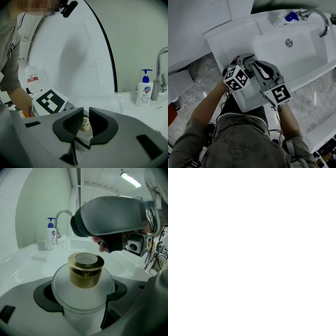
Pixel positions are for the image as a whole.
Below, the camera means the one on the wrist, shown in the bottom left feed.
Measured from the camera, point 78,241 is 0.66 meters away.
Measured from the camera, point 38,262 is 0.15 meters away.
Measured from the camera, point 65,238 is 0.65 meters away.
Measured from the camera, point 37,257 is 0.16 meters away.
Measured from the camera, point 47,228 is 0.19 meters away.
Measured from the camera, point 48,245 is 0.22 meters away.
